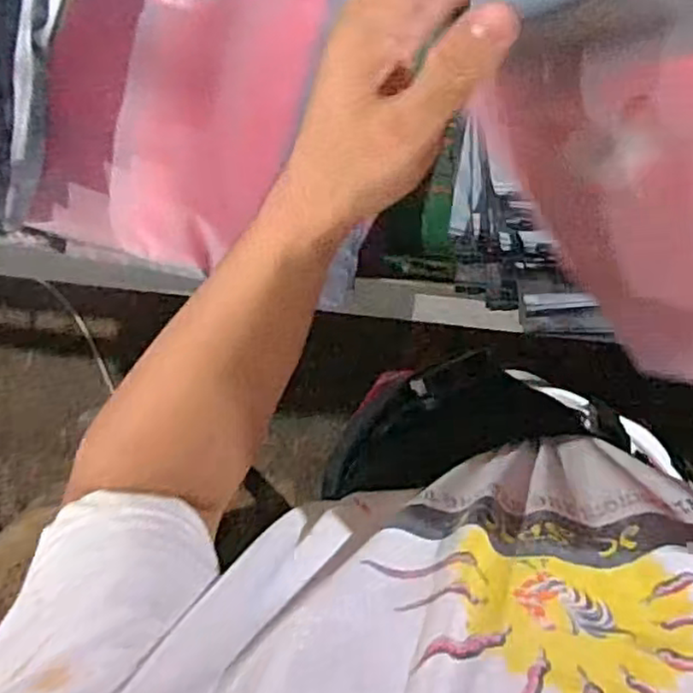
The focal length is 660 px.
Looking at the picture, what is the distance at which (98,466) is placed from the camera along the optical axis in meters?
0.397

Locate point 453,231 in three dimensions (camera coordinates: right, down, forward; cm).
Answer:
(8.8, -9.5, 51.2)

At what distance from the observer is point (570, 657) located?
302 millimetres

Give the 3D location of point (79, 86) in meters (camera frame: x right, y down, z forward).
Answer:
(-0.215, -0.220, 0.556)

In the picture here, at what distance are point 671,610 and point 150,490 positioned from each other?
0.272 metres

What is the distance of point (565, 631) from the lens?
316 millimetres

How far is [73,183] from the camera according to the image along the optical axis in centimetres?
56.8

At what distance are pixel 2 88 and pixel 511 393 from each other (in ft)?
1.519

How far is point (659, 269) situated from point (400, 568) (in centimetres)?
21.9

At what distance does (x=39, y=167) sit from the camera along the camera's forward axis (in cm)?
58.3

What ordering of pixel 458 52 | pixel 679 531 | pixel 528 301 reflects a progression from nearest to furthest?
1. pixel 458 52
2. pixel 679 531
3. pixel 528 301

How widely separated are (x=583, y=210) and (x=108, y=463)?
29.9 cm

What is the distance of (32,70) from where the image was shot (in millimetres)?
557

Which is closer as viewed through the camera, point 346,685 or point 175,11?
point 346,685

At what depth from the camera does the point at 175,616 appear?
0.319 metres

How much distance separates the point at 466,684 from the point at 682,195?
236 millimetres

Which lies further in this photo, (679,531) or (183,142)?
(183,142)

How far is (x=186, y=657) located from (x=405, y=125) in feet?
0.739

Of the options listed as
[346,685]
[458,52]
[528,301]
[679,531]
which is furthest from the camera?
[528,301]

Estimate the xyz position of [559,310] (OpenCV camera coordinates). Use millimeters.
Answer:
(176, -33, 522)

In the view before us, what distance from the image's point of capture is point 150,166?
0.541 meters

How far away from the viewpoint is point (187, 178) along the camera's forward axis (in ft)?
1.762

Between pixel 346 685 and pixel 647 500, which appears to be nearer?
pixel 346 685
